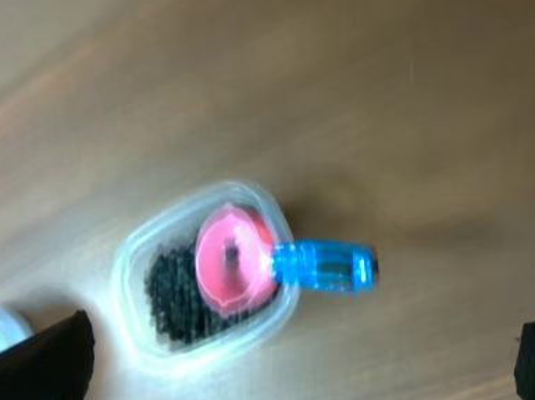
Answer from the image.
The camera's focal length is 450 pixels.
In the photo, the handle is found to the right of the gripper.
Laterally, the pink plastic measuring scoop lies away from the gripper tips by 0.063 m left.
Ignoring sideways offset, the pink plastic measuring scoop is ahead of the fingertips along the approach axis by 0.233 m.
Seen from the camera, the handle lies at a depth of 0.309 m.
